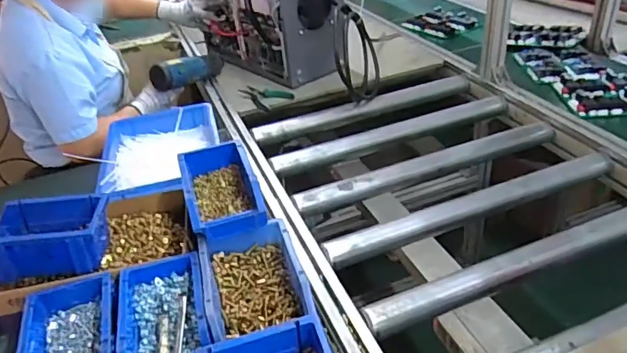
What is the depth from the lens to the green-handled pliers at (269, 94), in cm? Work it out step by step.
Edge pixels: (238, 90), (294, 98)
True size across the line of sight ≈ 14.7 cm
Size in pixels = √((294 - 238)² + (98 - 90)²) = 57 px
Focal length ≈ 490 px
Distance = focal length · true size / size in pixels = 490 · 14.7 / 57 = 126.4 cm
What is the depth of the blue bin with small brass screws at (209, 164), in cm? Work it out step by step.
Edge pixels: (214, 146), (235, 233)
True size across the line of sight ≈ 13.2 cm
Size in pixels = √((235 - 214)² + (233 - 146)²) = 89 px
Distance = focal length · true size / size in pixels = 490 · 13.2 / 89 = 72.7 cm
